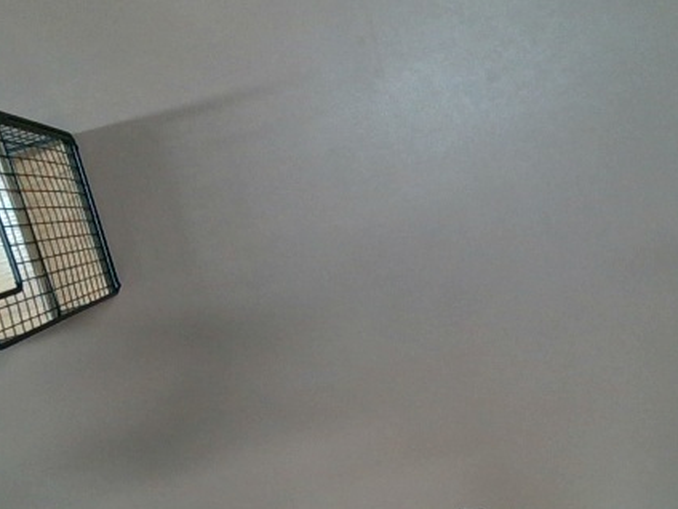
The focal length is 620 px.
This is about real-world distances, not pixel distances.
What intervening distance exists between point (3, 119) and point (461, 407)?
482mm

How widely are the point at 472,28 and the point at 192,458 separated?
1.644 ft

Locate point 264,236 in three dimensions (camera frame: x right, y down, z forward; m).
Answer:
(-0.072, -0.017, 0.601)

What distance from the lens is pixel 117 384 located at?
24.02 inches

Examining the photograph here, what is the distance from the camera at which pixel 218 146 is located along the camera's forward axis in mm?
591

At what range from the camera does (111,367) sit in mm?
608

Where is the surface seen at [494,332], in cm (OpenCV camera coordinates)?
(15.5, 7.8, 61.8)

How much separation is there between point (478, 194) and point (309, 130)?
17.3 cm

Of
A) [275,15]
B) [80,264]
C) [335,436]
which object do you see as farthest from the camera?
[335,436]

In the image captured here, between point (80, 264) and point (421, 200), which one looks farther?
point (421, 200)

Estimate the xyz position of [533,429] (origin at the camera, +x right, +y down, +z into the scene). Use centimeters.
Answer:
(19.9, 18.0, 62.9)

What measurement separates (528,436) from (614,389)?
0.099 m

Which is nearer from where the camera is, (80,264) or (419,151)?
(80,264)

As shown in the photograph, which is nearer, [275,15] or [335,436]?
[275,15]

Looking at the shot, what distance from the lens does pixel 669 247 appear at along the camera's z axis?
2.022ft

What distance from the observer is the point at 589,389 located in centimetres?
62.8

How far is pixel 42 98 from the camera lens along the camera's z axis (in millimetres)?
581

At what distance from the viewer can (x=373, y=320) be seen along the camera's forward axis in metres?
0.613

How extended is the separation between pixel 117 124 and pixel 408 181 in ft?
0.923

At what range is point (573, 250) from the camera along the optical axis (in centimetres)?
61.3

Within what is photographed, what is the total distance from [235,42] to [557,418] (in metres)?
0.486

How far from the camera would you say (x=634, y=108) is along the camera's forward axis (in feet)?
1.976

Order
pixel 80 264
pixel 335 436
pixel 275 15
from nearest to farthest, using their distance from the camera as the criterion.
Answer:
pixel 80 264 → pixel 275 15 → pixel 335 436
